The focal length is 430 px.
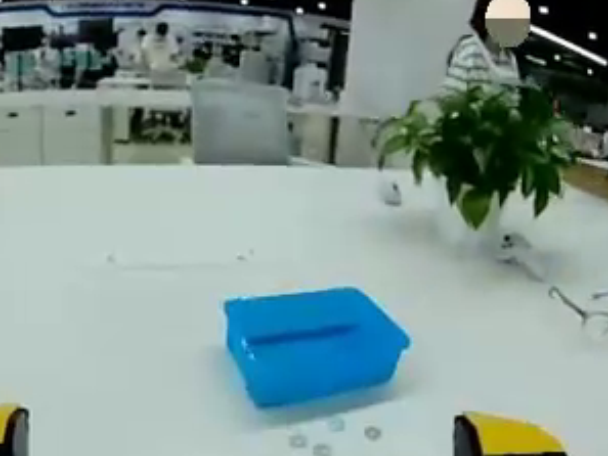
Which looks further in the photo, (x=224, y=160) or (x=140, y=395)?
(x=224, y=160)

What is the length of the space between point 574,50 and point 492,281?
5.67 metres

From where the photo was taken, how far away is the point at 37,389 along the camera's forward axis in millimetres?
337

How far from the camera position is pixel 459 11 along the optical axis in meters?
2.68

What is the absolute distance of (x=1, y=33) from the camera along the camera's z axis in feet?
13.35

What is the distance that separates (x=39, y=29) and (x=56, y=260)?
17.028 feet

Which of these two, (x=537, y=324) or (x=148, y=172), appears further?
(x=148, y=172)

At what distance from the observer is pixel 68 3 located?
4.36 m

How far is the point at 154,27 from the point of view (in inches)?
181.53

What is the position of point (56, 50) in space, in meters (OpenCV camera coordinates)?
(-2.998, -2.193, 4.343)

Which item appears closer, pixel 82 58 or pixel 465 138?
pixel 465 138

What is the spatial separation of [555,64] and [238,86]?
4.87 m

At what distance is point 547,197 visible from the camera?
0.73 m

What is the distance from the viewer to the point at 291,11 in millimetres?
4939

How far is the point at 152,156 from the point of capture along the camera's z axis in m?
4.08

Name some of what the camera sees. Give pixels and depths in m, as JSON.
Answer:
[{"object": "washers", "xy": [336, 424], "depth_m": 0.376}]

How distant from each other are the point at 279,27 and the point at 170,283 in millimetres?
5047

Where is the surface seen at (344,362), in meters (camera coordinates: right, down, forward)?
(0.041, 0.129, 0.400)
